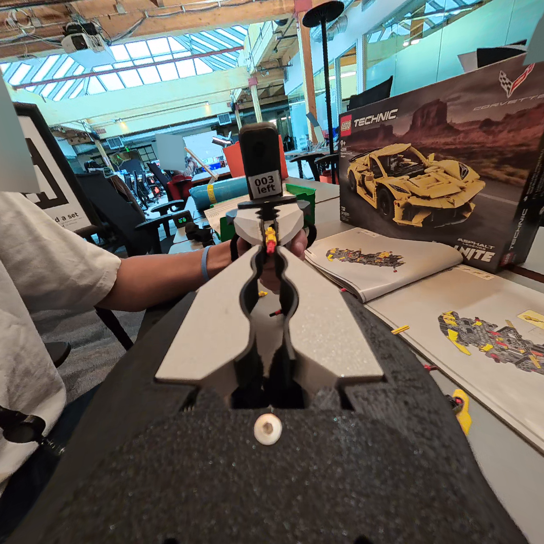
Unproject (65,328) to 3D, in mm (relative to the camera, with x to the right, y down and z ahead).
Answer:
(-1652, 455, 1827)

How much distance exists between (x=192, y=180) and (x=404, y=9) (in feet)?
15.564

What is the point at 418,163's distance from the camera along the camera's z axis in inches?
15.56

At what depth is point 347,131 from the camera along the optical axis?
0.531 m

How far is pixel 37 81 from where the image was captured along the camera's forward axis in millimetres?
4670

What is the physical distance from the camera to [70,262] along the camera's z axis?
34.5 centimetres

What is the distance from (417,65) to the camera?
384.9cm

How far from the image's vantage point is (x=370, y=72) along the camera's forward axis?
4.846m

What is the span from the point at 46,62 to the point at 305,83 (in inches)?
198.20

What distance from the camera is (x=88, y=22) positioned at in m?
3.273

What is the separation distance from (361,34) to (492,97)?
257.12 inches

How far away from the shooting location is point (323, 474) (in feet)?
0.142

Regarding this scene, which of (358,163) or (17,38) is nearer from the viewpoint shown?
(358,163)

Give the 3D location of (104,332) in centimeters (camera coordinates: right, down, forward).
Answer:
(-122.7, 44.5, 167.1)

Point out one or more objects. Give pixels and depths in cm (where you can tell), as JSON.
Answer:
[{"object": "red pin", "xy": [270, 248]}, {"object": "open instruction booklet", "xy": [476, 326], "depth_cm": 26.7}]

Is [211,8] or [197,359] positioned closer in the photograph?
[197,359]

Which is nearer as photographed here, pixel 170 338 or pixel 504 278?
pixel 170 338

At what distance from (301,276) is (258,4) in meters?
5.986
